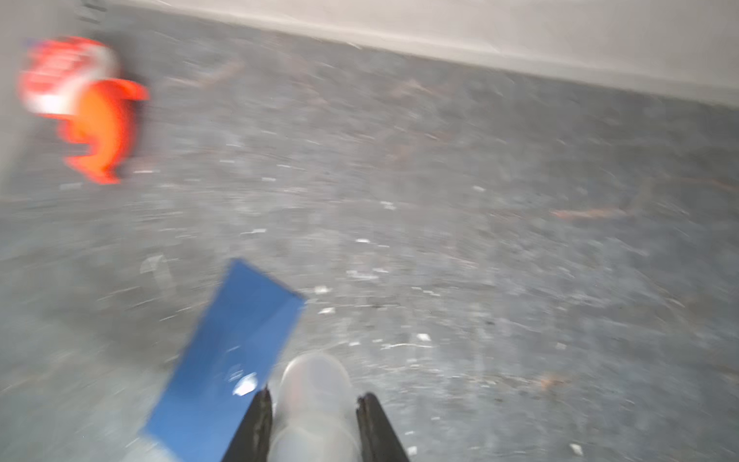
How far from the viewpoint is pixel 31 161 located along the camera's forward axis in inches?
18.31

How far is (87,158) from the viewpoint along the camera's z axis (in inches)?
16.43

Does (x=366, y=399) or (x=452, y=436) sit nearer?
(x=366, y=399)

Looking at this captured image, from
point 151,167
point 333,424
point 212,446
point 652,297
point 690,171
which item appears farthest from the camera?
point 151,167

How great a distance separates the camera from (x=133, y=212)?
43.3 cm

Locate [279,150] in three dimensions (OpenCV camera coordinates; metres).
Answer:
(-0.130, -0.108, 0.447)

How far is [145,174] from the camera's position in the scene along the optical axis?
44.8 cm

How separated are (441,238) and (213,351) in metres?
0.306

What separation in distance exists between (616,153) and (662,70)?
0.114 metres

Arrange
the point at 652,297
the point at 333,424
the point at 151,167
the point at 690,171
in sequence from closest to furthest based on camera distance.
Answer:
the point at 333,424 < the point at 652,297 < the point at 690,171 < the point at 151,167

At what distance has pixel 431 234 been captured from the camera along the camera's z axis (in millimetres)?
410

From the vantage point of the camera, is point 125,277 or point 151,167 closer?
point 125,277

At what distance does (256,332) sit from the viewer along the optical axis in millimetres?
385

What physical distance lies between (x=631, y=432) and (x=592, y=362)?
0.060 metres

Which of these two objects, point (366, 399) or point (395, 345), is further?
point (395, 345)

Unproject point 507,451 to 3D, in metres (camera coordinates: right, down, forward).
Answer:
(0.131, 0.203, 0.354)

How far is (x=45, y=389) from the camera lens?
37.5 centimetres

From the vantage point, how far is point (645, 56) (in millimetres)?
437

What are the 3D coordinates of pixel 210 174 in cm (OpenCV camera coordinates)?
(-23.3, -7.8, 44.3)

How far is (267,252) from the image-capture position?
411 millimetres

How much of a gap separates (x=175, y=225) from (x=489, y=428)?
44.1 centimetres

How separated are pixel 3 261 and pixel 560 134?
0.806 metres

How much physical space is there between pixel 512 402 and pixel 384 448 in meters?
0.345
